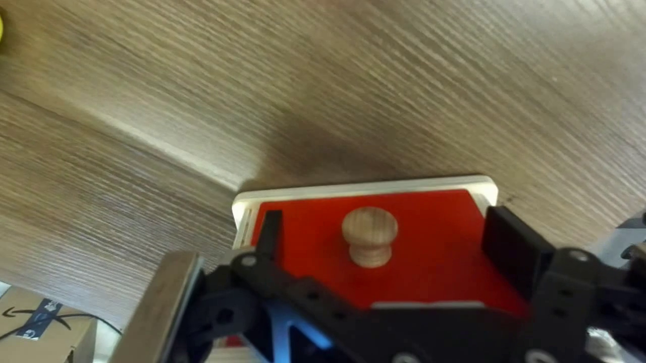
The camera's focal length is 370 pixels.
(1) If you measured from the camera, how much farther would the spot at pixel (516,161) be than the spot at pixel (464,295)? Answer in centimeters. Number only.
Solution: 5.5
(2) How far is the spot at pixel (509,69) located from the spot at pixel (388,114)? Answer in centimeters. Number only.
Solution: 5.9
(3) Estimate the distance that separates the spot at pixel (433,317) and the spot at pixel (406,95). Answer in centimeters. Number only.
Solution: 11.9
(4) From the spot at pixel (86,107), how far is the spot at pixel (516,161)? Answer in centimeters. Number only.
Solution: 23.0
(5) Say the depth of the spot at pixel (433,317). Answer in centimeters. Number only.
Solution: 9.2
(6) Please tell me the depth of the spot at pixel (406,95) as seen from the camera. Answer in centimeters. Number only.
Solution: 18.2
